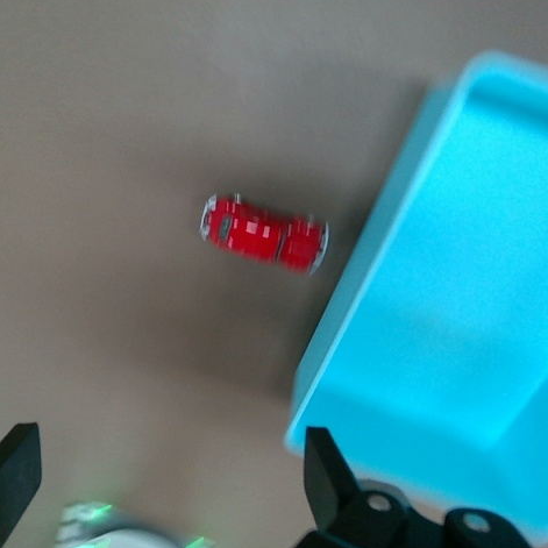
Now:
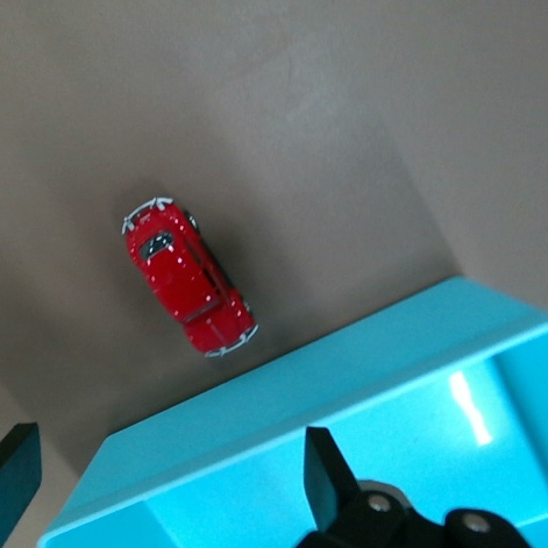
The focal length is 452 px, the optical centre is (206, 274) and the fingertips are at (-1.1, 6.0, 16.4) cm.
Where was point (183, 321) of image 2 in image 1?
[275, 262]
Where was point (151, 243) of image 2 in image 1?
[222, 227]
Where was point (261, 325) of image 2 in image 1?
[331, 222]
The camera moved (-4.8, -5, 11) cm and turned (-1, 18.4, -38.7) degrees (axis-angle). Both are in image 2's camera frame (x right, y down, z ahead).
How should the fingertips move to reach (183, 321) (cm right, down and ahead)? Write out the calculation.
In image 1: (275, 262)
Lens distortion: small
With the camera's turn undone = (275, 262) rotated by (1, -18.4, 38.7) degrees = (134, 253)
Shift in y = 253 - 321 = -68 px
Pixels from centre = 253 - 274 = -21 px
Depth = (focal length * move down - pixels from centre * move ahead) / shift = (452 * (-5) - (-21) * 11) / (-68) = (-2260 - (-231)) / (-68) = -2029 / (-68) = 29.8 cm
Right of the camera = (x - centre x) * depth / focal length = (183 - 206) * 29.8 / 452 = -1.5 cm
Down from the camera = (y - centre y) * depth / focal length = (321 - 274) * 29.8 / 452 = 3.1 cm
Offset = (right, down, depth) - fingertips = (-1.5, 3.1, 29.8) - (-1.1, 6.0, 16.4) = (-0.4, -2.9, 13.4) cm
Would closing now pinch that exact spot? no
